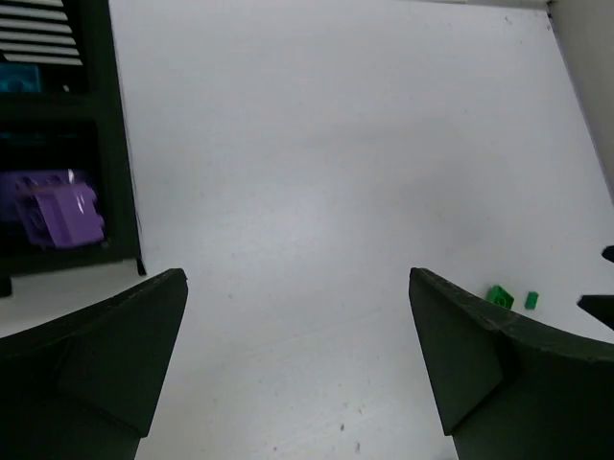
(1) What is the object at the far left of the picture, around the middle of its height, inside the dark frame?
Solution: A purple toy brick
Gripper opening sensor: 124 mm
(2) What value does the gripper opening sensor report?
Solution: The gripper opening sensor reports 124 mm.
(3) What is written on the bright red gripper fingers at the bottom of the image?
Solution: The gripper fingers are black rather than bright red, and no writing is visible on them.
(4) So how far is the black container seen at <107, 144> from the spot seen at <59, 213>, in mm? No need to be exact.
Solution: 49 mm.
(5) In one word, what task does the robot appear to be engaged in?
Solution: Sorting
